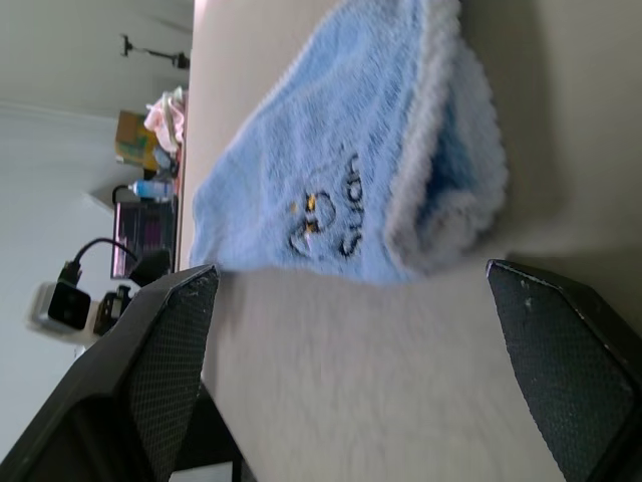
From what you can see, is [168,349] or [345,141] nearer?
[168,349]

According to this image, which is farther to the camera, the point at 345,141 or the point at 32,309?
the point at 32,309

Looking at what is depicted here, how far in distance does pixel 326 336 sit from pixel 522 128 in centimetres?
12.9

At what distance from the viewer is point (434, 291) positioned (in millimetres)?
119

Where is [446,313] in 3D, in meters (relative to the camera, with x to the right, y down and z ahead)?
(0.038, 0.021, 0.115)

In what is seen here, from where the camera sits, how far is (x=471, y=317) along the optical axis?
0.11 meters

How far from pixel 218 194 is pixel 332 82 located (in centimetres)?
16.4

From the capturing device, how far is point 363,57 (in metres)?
0.14

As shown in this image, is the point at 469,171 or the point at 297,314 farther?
the point at 297,314

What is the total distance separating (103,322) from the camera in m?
0.39

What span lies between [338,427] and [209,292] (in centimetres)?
11.8

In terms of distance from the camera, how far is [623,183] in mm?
79

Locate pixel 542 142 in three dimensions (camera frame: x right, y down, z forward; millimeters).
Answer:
(53, -23, 92)

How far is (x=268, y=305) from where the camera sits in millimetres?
266

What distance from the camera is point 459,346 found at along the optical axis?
11.2 centimetres

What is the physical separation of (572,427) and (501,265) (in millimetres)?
34

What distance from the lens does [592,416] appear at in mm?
64

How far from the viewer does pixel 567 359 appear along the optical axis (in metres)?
0.07

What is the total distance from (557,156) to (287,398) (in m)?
0.20

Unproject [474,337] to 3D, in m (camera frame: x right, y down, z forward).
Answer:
(0.043, 0.026, 0.106)

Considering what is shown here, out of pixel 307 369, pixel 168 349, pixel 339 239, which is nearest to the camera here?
pixel 168 349

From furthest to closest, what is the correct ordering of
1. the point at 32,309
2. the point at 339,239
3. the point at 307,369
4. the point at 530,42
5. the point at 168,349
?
the point at 32,309
the point at 307,369
the point at 339,239
the point at 530,42
the point at 168,349
